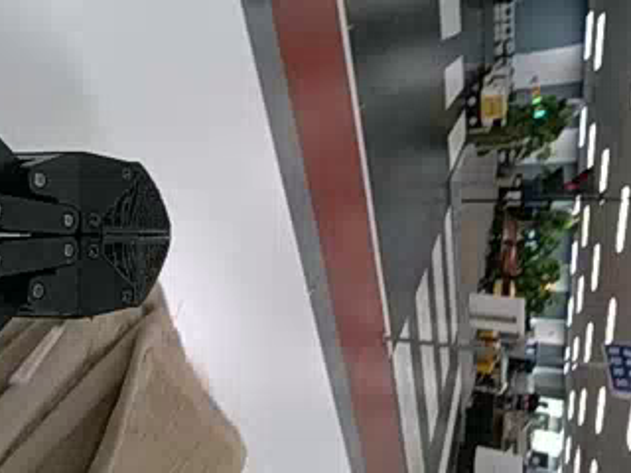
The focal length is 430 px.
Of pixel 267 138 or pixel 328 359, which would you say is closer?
pixel 267 138

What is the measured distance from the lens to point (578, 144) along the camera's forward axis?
12.585 m

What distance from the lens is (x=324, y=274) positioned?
8.224 ft

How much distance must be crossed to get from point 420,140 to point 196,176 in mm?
4776

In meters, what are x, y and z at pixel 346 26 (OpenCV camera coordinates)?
(0.198, -1.372, 2.773)

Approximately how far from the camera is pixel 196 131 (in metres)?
0.339

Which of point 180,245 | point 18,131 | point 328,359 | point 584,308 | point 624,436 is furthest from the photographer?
point 584,308

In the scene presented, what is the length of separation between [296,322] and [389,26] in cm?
376.8

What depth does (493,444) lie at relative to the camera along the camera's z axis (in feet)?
27.179

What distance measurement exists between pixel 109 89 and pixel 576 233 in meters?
14.476

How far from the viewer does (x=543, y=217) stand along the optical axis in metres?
12.715

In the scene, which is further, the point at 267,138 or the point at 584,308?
the point at 584,308

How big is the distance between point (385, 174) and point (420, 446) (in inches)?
130.62

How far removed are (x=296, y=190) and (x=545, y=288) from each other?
950.3 cm

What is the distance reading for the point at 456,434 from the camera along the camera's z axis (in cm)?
732.7

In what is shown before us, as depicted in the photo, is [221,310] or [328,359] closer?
[221,310]

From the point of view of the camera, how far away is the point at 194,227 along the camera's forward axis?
0.341 metres

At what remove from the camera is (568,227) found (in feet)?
40.530

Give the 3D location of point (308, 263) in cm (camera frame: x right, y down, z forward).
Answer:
(-3.9, 14.4, 231.3)

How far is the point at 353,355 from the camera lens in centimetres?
297.8

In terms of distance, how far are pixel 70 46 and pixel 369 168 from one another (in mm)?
3078

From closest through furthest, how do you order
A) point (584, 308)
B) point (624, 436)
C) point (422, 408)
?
point (422, 408) → point (624, 436) → point (584, 308)

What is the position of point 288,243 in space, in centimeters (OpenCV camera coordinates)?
(-2.9, 0.8, 46.7)
